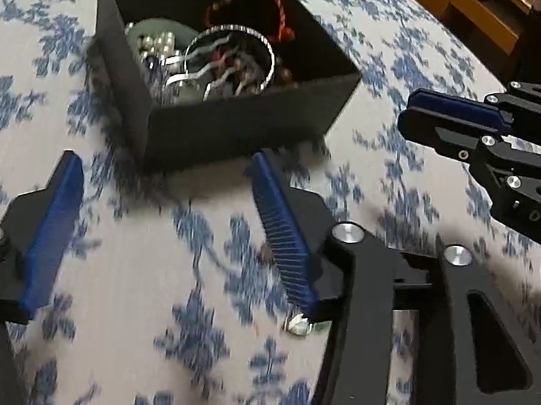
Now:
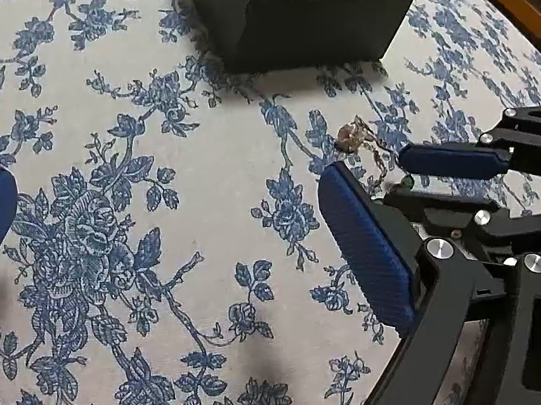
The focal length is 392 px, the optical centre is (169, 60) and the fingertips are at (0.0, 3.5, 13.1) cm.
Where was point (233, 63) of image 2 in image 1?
[144, 162]
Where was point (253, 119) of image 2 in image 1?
[163, 233]
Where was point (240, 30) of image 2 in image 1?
[145, 137]
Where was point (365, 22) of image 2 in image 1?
[302, 108]
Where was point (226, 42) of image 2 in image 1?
[137, 139]
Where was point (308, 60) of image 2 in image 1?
[236, 149]
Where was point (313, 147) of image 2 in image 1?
[231, 262]
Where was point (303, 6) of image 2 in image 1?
[220, 108]
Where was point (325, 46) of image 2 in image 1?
[255, 135]
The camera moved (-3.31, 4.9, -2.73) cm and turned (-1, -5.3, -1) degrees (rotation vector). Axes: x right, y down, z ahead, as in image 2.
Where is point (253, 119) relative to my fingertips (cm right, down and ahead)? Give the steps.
Match in image 1: (163, 233)
Lens distortion: too large to triangulate
Depth by eye ≈ 20.6 cm
Right of the camera = (x - centre x) * depth / focal length = (253 - 169) * 20.6 / 392 = 4.4 cm
Down from the camera = (y - centre y) * depth / focal length = (119 - 60) * 20.6 / 392 = 3.1 cm
Offset = (right, down, depth) - fingertips = (4.4, 3.1, 20.6) - (0.0, 3.5, 13.1) = (4.4, -0.4, 7.5) cm
Between the fingers? no
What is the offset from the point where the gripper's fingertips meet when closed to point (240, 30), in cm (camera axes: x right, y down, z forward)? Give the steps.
Match in image 1: (145, 137)
Lens distortion: small
Corrected for the turn = (145, 137) rotated by (1, 5.3, 1) degrees = (180, 130)
Disparity in y = 130 - 30 = 100 px
Pixels from centre = 130 - 60 = 70 px
Depth = (focal length * move down - pixels from centre * move ahead) / disparity = (392 * 4.9 - 70 * (-2.73)) / 100 = (1920.8 - (-191.1)) / 100 = 2111.9 / 100 = 21.1 cm
Right of the camera = (x - centre x) * depth / focal length = (240 - 169) * 21.1 / 392 = 3.8 cm
Down from the camera = (y - centre y) * depth / focal length = (30 - 60) * 21.1 / 392 = -1.6 cm
Offset = (right, down, depth) - fingertips = (3.8, -1.6, 21.1) - (0.0, 3.5, 13.1) = (3.8, -5.1, 8.0) cm
Between the fingers? no
